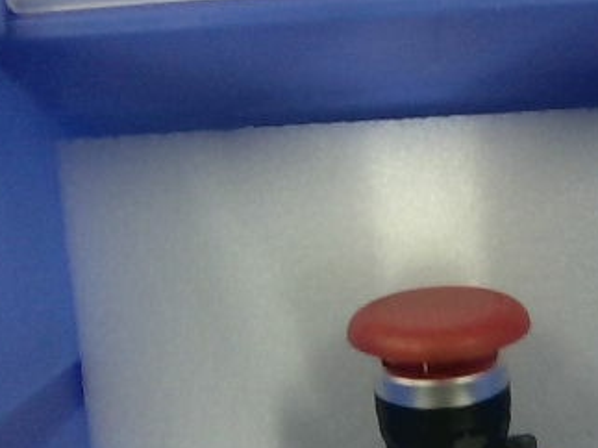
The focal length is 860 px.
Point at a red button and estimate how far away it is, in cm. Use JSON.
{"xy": [443, 330], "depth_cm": 18.0}
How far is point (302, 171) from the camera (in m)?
0.208
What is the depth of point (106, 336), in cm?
21.2
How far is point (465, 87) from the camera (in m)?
0.194
